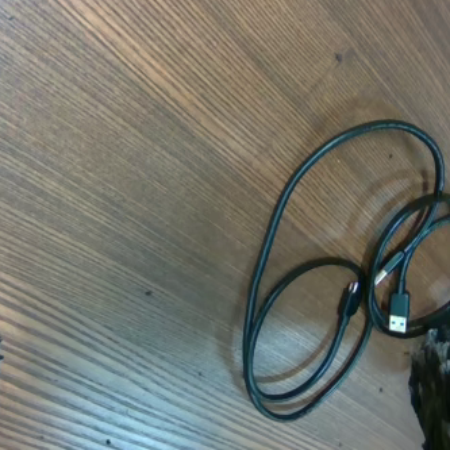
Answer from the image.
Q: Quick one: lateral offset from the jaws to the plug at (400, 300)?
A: Compared with the fingertips, the plug at (400, 300) sits off to the side by 14.9 cm right.
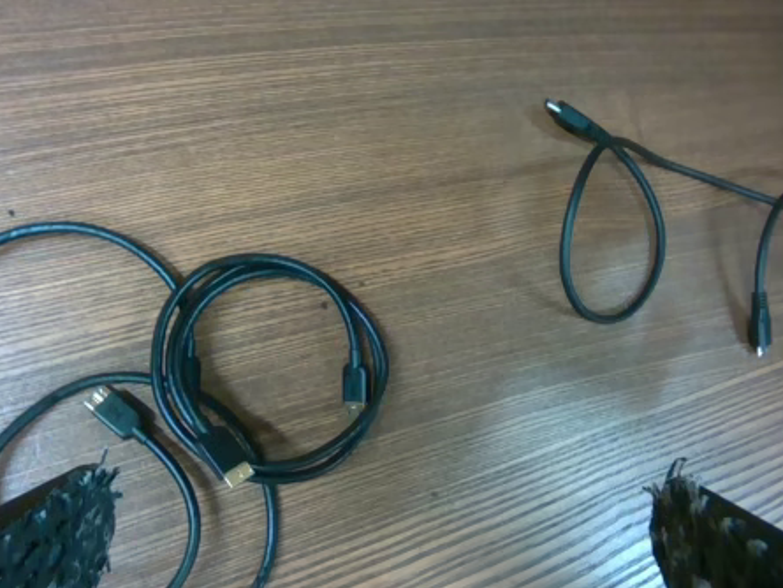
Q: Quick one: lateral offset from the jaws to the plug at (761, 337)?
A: Compared with the fingertips, the plug at (761, 337) sits off to the side by 26.2 cm right.
